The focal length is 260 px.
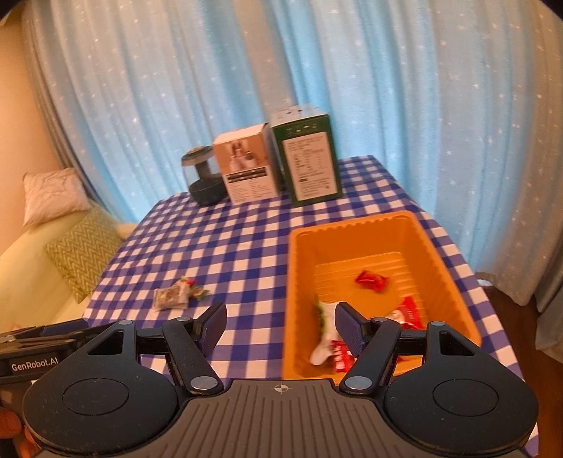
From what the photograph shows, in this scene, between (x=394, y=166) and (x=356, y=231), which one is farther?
(x=394, y=166)

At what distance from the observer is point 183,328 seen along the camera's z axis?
0.086 meters

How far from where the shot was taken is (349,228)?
43.3cm

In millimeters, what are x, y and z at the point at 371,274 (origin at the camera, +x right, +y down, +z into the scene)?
(141, 47, 390)

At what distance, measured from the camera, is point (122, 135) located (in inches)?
42.75

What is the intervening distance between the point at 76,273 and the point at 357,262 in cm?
136.4

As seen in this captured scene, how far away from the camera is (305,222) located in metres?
0.576

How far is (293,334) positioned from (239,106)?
34.87 inches

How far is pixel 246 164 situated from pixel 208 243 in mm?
227

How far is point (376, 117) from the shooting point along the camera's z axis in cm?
73.4

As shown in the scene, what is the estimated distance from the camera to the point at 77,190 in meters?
1.202

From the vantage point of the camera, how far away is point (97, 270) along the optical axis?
114.4 centimetres

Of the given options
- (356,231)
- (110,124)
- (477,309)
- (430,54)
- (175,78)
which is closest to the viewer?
(477,309)

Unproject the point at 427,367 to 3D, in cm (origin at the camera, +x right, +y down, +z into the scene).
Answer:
(4.0, 3.3, 5.8)

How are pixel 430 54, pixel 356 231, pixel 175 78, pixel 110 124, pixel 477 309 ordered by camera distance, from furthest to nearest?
pixel 110 124 > pixel 175 78 > pixel 430 54 > pixel 356 231 > pixel 477 309

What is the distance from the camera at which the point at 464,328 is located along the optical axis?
231 millimetres

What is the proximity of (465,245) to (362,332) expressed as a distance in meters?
1.076

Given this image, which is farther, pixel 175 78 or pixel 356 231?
pixel 175 78

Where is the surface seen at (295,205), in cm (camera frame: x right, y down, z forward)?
(3.7, -9.4, 63.5)

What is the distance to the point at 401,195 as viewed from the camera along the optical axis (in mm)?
566

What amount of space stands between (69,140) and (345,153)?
1549mm

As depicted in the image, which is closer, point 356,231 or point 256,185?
point 356,231

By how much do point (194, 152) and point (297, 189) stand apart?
340 mm
